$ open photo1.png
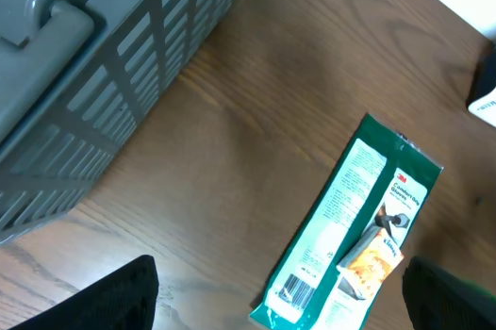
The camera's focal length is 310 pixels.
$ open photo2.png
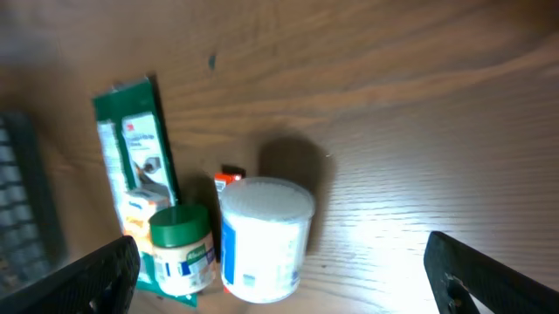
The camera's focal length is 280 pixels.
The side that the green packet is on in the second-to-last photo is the right.
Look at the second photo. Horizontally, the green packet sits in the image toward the left.
